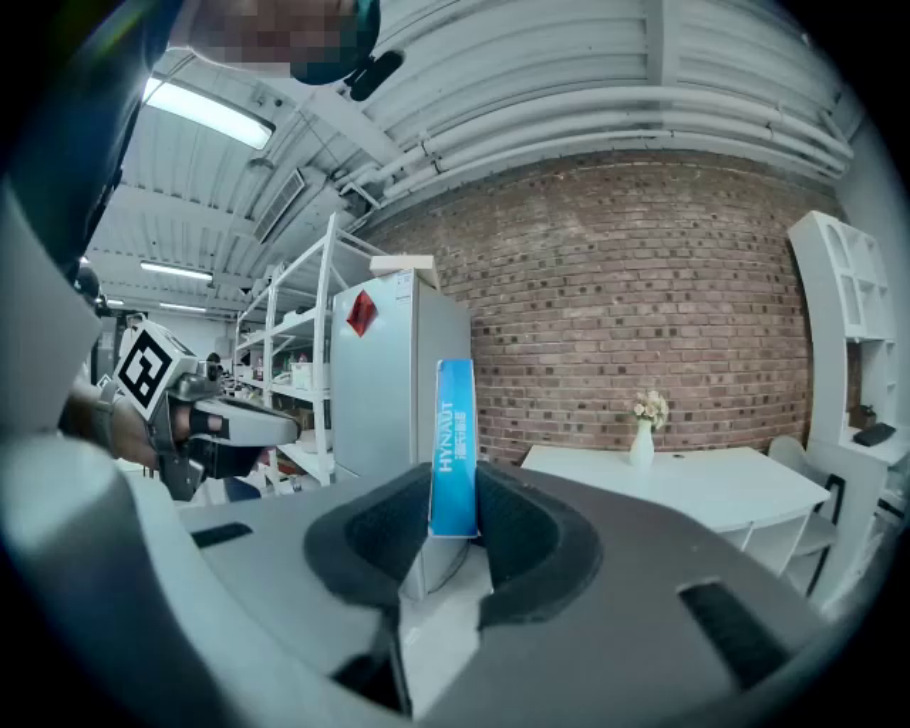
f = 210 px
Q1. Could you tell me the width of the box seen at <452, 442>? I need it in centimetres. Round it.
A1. 2 cm

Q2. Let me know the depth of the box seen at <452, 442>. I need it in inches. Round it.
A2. 4 in

